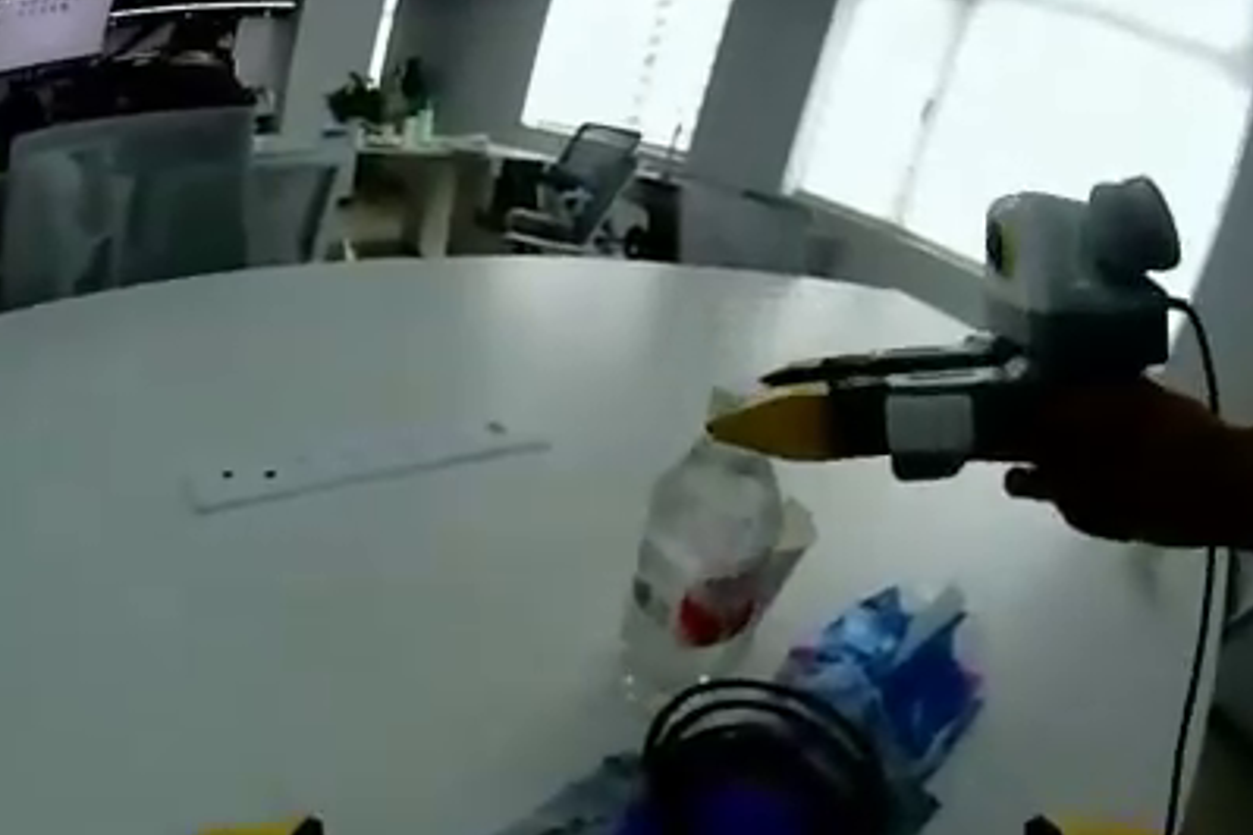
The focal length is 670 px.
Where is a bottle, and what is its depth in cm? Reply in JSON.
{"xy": [698, 594], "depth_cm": 30.2}
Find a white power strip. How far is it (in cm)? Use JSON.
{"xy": [406, 453], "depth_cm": 47.1}
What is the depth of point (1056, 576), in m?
0.550
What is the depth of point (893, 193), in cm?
245.9
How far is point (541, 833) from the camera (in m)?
0.259
